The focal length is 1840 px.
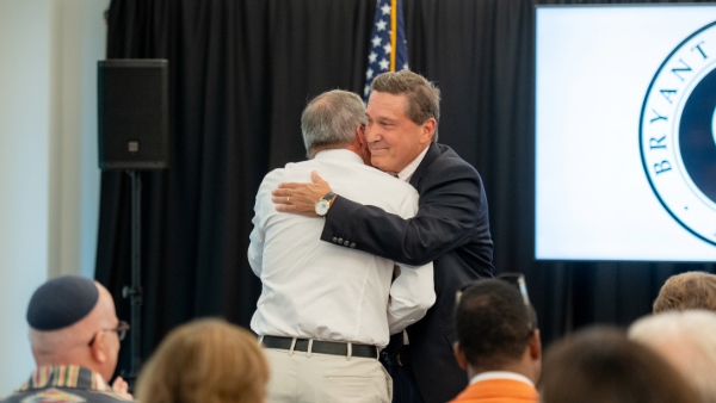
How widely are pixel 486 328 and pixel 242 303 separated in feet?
24.4

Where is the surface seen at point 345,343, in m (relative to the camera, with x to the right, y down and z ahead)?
(-0.04, 0.43, 5.57)

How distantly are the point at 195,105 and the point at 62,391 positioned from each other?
7.46m

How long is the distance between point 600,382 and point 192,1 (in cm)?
910

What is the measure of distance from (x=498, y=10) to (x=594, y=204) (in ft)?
5.12

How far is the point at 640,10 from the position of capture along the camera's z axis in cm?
982

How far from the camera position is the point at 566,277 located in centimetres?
1076

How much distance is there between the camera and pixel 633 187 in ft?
32.2

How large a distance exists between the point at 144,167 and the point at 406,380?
3872 mm

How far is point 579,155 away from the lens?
32.5 ft

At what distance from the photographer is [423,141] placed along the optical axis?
6.30 metres

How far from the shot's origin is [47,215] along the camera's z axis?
10094 millimetres

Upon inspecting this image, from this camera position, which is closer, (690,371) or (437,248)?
(690,371)

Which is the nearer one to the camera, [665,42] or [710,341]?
[710,341]

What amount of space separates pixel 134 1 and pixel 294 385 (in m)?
6.07

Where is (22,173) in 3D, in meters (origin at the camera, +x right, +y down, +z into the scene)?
(-1.84, -0.15, 10.09)

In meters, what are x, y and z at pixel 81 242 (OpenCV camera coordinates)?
(-1.68, 0.25, 11.19)

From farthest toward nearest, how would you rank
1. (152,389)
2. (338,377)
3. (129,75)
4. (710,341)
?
(129,75) → (338,377) → (710,341) → (152,389)

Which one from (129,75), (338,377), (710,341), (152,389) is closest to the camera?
(152,389)

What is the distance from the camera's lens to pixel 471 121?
1082 cm

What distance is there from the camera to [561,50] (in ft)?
32.6

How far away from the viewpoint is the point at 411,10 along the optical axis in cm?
1091

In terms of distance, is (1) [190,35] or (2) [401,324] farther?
(1) [190,35]
